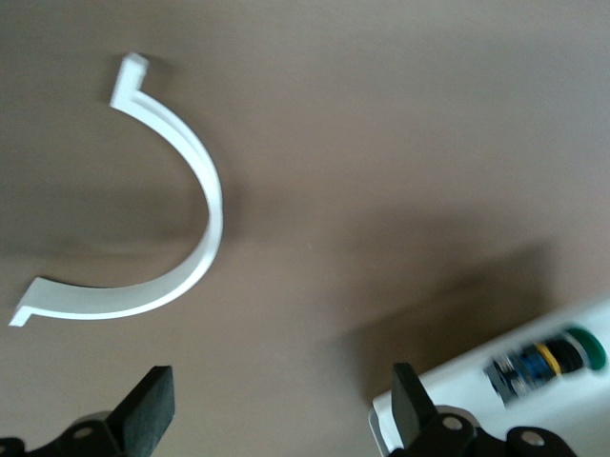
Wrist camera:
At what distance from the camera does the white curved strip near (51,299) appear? About 25.3 cm
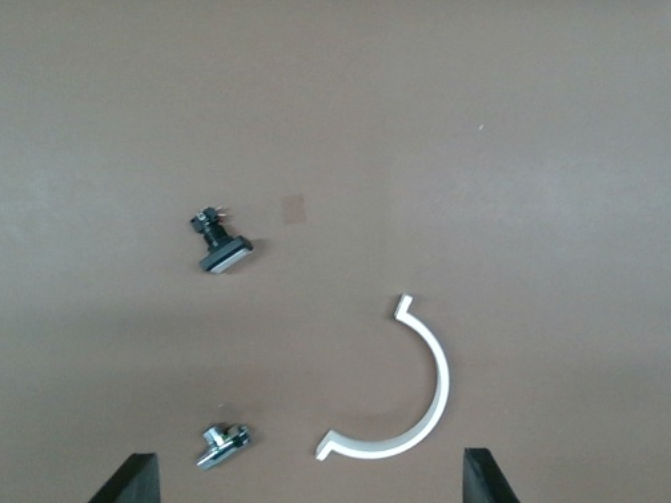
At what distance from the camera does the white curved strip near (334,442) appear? About 54.9 cm
